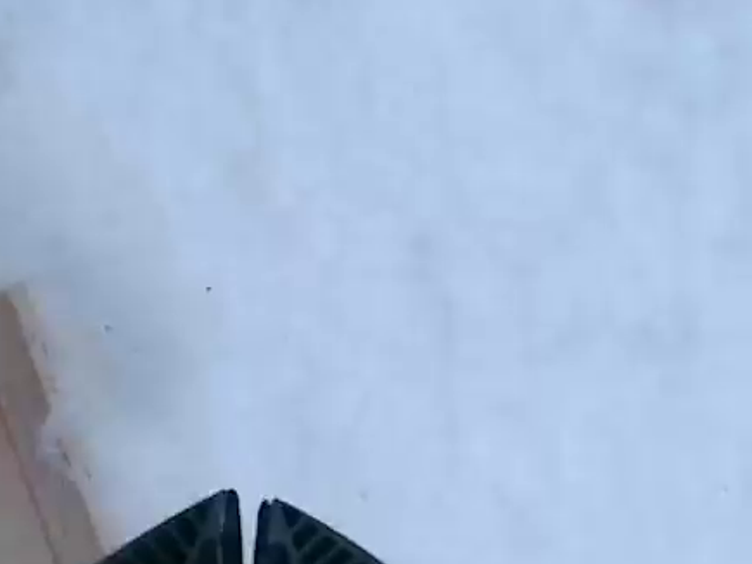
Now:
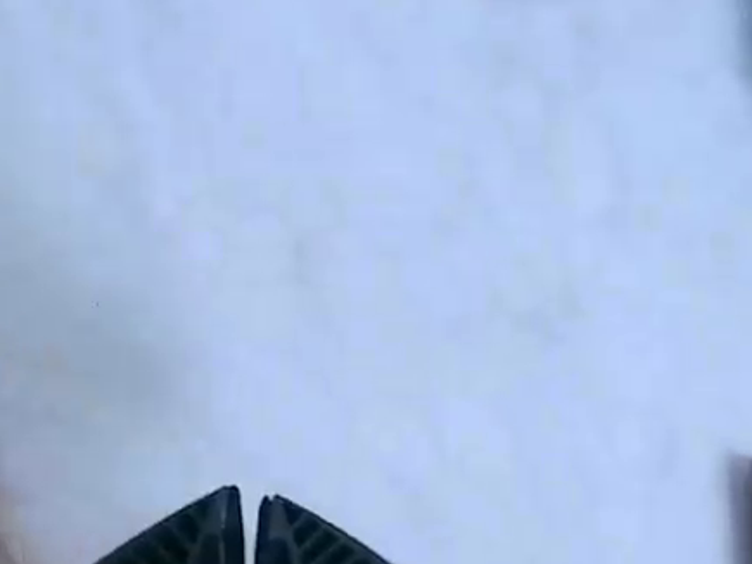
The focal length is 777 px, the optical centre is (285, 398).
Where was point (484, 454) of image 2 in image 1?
[590, 471]
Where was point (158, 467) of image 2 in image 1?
[256, 462]
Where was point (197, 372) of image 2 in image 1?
[309, 369]
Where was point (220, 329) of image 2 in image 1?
[338, 327]
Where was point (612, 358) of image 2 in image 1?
[730, 385]
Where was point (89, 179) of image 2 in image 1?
[225, 165]
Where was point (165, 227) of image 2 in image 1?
[296, 220]
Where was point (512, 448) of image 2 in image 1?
[618, 468]
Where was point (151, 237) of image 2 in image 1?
[280, 229]
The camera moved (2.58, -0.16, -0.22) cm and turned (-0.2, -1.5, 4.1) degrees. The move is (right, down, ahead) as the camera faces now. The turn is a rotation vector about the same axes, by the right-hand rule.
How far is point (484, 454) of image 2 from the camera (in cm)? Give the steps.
Same point in image 1: (590, 471)
Lens distortion: small
Corrected for the turn = (590, 471) rotated by (0.2, 1.5, -4.1) degrees = (618, 446)
Parallax in x = 618 - 484 = 134 px
Pixels from centre = 618 - 285 = 333 px
Depth = (focal length * move right - pixels from centre * move ahead) / parallax = (777 * 2.58 - 333 * (-0.22)) / 134 = (2004.66 - (-73.26)) / 134 = 2077.92 / 134 = 15.5 cm
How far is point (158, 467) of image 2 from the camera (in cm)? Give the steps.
Same point in image 1: (256, 462)
Lens distortion: small
Corrected for the turn = (256, 462) rotated by (0.2, 1.5, -4.1) degrees = (281, 460)
Parallax in x = 281 - 158 = 123 px
Pixels from centre = 281 - 285 = -4 px
Depth = (focal length * move right - pixels from centre * move ahead) / parallax = (777 * 2.58 - (-4) * (-0.22)) / 123 = (2004.66 - 0.88) / 123 = 2003.78 / 123 = 16.3 cm
